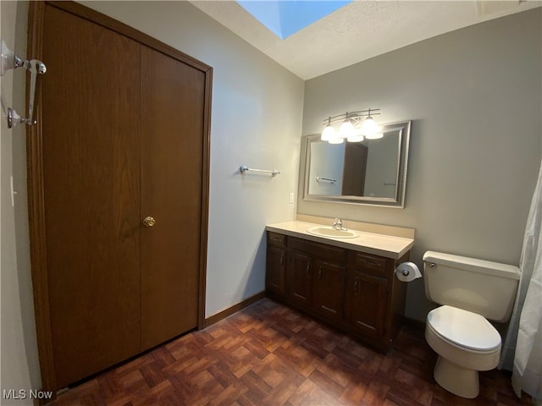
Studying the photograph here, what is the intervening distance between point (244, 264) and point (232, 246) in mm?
250

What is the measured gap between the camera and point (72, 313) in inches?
49.2

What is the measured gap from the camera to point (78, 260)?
125 centimetres

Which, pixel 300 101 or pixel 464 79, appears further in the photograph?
pixel 300 101

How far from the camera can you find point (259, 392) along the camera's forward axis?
1321 mm

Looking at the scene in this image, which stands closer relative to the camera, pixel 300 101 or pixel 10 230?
pixel 10 230

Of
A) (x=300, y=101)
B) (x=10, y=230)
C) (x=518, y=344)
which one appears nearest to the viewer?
(x=10, y=230)

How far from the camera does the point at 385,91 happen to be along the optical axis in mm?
2061

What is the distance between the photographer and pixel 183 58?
1.55 m

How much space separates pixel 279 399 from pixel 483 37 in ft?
9.15

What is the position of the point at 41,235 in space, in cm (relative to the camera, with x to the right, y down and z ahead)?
(-114, 16, 111)

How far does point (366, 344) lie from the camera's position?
5.75 feet

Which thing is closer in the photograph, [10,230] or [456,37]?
[10,230]

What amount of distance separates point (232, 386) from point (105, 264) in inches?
42.0

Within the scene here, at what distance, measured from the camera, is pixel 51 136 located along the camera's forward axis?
1.12 m

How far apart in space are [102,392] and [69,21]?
2.00 metres

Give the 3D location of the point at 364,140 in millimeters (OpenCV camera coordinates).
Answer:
(898, -598, 2146)

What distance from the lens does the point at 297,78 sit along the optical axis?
8.29 feet

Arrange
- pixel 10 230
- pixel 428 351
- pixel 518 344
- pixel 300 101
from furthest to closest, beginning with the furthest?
1. pixel 300 101
2. pixel 428 351
3. pixel 518 344
4. pixel 10 230

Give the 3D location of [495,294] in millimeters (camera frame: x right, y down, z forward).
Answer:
(1475, 603, 1467)

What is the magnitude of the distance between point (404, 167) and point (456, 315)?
45.9 inches

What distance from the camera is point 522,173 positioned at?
1520 millimetres

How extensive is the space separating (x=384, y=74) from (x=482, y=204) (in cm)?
137
